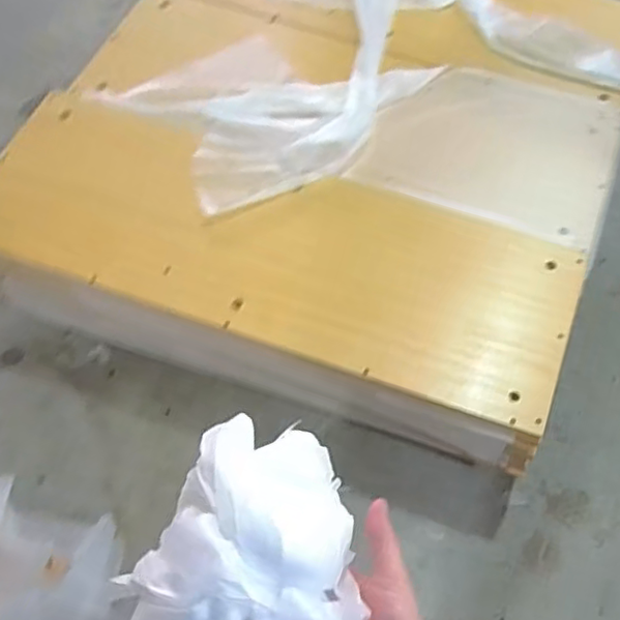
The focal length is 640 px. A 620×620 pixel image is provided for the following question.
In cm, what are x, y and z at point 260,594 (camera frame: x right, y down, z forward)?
(-2.9, 17.4, 38.7)

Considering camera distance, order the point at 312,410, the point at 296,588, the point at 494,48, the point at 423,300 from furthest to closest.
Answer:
the point at 494,48
the point at 312,410
the point at 423,300
the point at 296,588

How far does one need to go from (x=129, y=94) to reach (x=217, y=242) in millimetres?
489

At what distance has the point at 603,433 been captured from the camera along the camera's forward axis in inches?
51.65

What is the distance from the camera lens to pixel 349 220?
49.80 inches

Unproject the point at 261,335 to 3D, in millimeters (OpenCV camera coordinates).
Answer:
(-83, 48, 1167)

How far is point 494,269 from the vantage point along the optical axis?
1.23m

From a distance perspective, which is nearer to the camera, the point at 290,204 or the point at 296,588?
the point at 296,588

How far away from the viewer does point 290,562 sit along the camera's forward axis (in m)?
0.39

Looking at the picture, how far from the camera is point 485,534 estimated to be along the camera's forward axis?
4.138ft

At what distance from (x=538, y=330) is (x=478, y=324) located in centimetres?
11.3

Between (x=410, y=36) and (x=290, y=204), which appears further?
(x=410, y=36)

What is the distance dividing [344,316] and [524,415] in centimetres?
37.4

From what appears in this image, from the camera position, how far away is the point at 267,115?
4.661ft

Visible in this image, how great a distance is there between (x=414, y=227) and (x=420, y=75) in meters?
0.44

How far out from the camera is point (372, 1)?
1.55 m

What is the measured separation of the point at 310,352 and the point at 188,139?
565 mm

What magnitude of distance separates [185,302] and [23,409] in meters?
0.53

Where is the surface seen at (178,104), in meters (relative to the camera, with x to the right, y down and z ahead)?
(-0.283, -0.454, 1.488)

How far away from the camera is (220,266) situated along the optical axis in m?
1.26

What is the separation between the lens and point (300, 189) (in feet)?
4.30

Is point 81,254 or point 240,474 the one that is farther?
point 81,254

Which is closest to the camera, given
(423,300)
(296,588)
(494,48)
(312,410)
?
(296,588)
